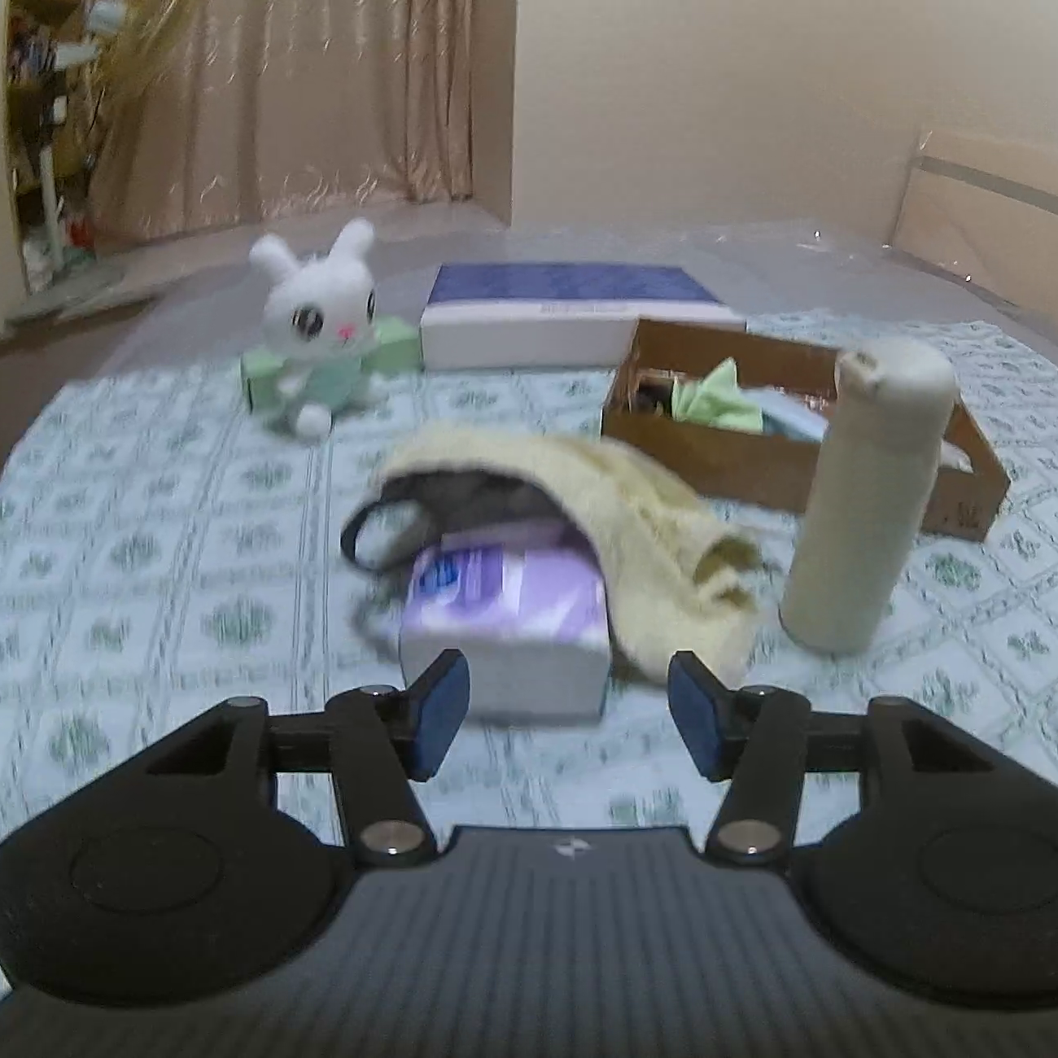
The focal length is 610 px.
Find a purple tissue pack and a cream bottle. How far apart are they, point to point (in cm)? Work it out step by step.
Purple tissue pack: at (508, 628), depth ~ 26.2 cm
Cream bottle: at (874, 498), depth ~ 27.8 cm
Gap across the image ~ 18.8 cm
Depth gap = 27.8 - 26.2 = 1.6 cm
Distance = sqrt(gap across the image**2 + depth gap**2) = sqrt(18.8**2 + 1.6**2) = 18.9 cm
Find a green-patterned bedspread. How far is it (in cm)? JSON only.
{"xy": [142, 571], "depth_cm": 35.4}
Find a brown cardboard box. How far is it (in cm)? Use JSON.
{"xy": [760, 474], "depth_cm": 43.7}
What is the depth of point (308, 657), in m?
0.316
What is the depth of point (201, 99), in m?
1.370
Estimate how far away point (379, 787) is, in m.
0.071
